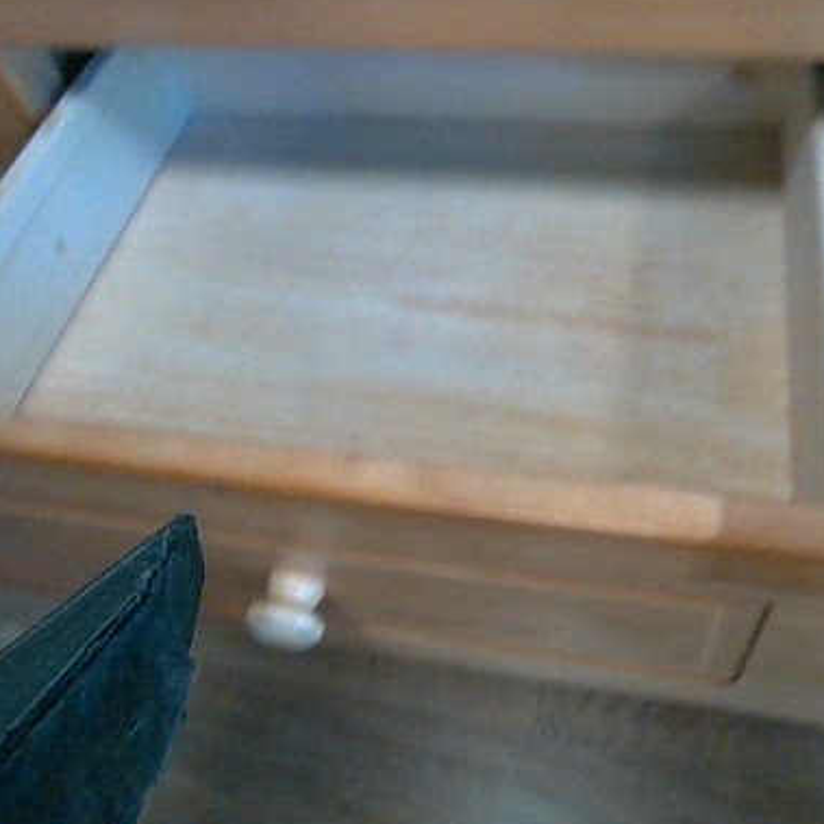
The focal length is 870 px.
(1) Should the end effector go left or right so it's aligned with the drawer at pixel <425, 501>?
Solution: left
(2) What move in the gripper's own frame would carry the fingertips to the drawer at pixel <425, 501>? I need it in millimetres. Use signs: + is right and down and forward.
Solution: -20, 78, 98
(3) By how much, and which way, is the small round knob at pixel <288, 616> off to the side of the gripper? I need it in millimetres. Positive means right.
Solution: -66
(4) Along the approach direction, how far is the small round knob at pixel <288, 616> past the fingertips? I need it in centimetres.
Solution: 11.8
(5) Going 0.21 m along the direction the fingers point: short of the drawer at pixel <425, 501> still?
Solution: Nope.
